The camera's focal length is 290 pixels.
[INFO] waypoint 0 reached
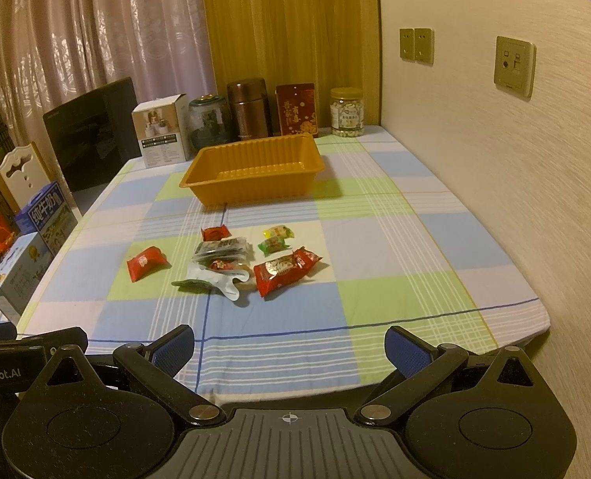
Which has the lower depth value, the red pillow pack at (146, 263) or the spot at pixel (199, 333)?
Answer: the spot at pixel (199, 333)
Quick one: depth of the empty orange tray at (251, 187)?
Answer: 531 mm
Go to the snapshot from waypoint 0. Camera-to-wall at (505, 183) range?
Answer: 377 mm
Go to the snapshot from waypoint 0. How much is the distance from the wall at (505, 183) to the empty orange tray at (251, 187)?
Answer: 447 mm
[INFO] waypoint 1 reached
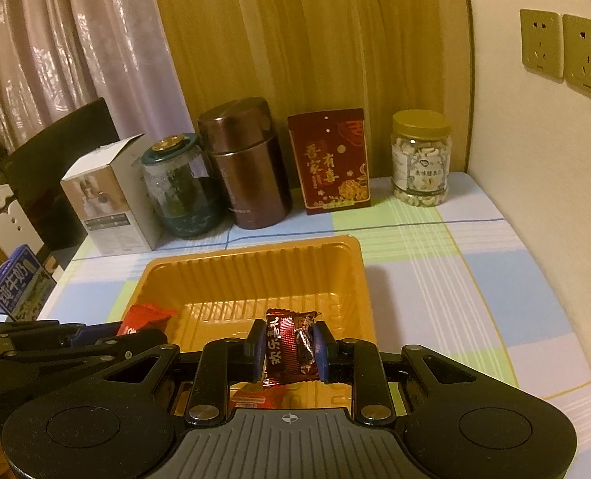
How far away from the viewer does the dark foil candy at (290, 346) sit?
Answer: 125 mm
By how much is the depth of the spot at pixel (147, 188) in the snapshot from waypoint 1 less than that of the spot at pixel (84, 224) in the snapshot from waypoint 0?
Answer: 132 mm
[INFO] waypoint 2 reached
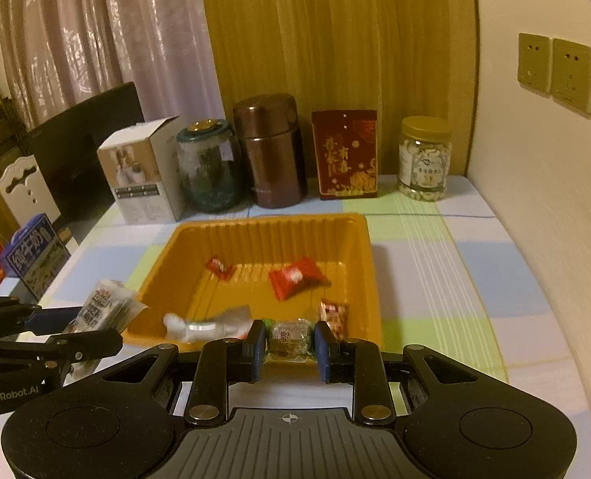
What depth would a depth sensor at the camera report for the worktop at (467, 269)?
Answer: 360 mm
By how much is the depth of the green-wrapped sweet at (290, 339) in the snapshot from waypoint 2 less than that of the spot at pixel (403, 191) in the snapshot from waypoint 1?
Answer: 325 mm
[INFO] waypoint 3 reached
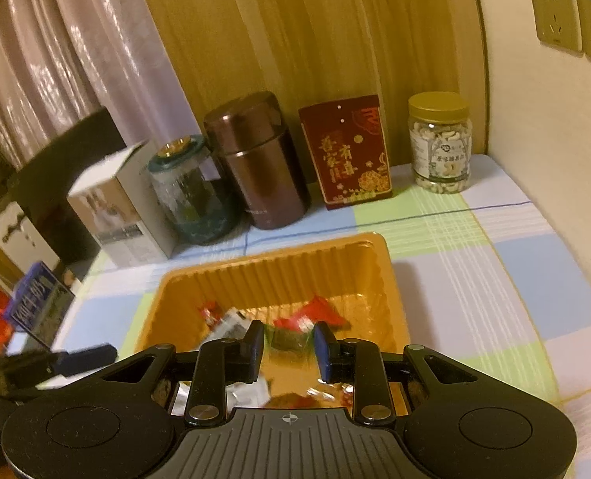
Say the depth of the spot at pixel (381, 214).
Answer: 412 mm
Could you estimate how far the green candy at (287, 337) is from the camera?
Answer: 288 mm
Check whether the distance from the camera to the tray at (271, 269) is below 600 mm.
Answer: yep
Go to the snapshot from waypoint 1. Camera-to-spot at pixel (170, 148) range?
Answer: 405 mm
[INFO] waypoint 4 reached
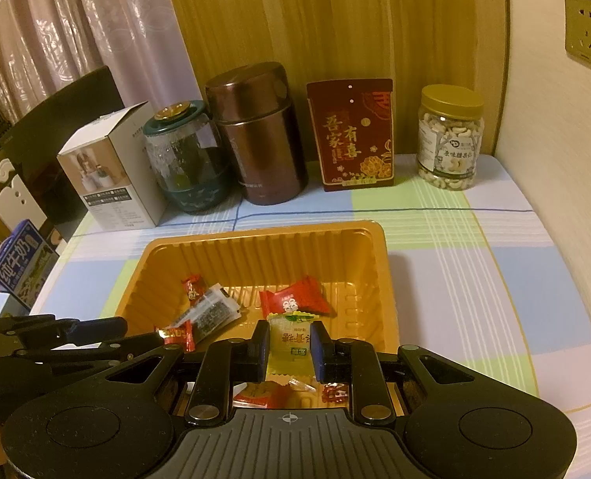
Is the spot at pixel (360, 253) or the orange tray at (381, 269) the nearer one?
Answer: the orange tray at (381, 269)
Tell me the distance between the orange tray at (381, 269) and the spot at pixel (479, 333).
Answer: 129 mm
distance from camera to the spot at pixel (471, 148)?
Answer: 339 mm
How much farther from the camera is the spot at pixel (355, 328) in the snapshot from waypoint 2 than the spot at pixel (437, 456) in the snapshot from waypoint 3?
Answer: 250 mm
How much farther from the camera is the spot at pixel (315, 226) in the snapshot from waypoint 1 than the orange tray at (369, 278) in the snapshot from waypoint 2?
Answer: 163 mm
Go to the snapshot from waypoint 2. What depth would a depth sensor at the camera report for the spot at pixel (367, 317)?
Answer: 254 mm
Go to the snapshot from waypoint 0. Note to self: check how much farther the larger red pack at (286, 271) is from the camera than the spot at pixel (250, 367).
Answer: 79 mm
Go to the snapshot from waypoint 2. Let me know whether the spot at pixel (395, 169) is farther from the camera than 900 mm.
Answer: nope
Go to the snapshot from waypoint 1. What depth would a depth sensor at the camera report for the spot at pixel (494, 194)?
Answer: 424 mm
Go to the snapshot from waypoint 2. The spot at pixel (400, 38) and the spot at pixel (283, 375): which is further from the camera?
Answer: the spot at pixel (400, 38)
